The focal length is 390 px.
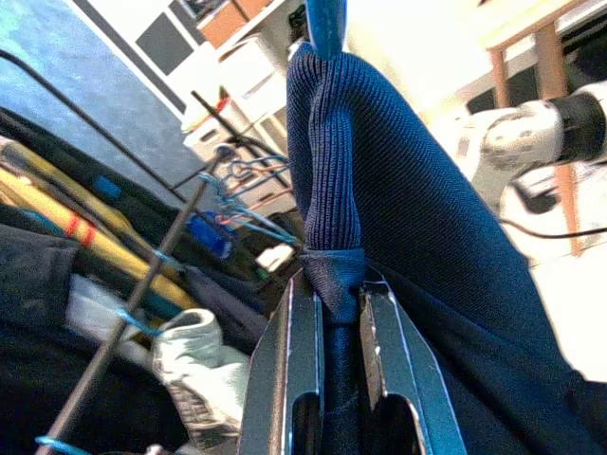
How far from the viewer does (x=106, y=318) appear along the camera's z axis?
0.543m

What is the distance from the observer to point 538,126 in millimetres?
322

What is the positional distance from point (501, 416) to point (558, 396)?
0.021 m

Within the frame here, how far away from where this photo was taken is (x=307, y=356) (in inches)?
2.71

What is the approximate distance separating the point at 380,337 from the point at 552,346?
75mm

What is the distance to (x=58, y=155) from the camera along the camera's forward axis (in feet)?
2.206

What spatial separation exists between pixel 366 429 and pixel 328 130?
6.0 centimetres

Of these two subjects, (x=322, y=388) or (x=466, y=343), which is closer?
(x=322, y=388)

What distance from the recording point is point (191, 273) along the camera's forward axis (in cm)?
65.3

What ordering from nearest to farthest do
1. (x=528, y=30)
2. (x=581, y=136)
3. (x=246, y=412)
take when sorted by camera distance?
(x=246, y=412) < (x=581, y=136) < (x=528, y=30)

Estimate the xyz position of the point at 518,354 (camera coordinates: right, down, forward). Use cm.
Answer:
(6.0, 3.6, 10.7)

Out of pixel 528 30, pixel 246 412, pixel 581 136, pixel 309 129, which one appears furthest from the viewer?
pixel 528 30

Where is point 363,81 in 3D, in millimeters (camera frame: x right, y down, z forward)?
(12, -31, 82)

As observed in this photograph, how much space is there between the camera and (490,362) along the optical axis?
0.339 feet

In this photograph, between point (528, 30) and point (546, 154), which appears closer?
point (546, 154)

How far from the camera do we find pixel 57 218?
0.607m

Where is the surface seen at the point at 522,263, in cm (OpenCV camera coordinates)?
(6.3, 1.1, 11.1)

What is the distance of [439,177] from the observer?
96 mm

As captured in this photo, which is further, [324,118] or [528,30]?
[528,30]

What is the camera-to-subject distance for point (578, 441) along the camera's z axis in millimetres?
107

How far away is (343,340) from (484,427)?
53 mm

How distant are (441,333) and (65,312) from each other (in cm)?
54.9

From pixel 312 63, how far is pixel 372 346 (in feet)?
0.193
